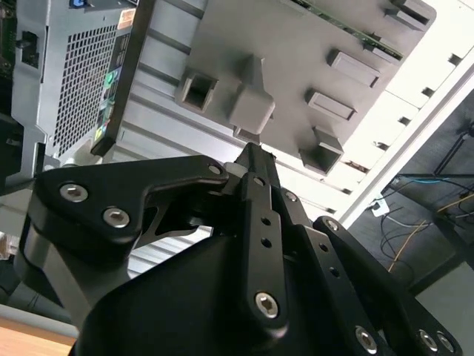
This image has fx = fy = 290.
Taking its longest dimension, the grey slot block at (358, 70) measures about 5.7 centimeters.
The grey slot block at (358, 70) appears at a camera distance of 31.7 centimeters.
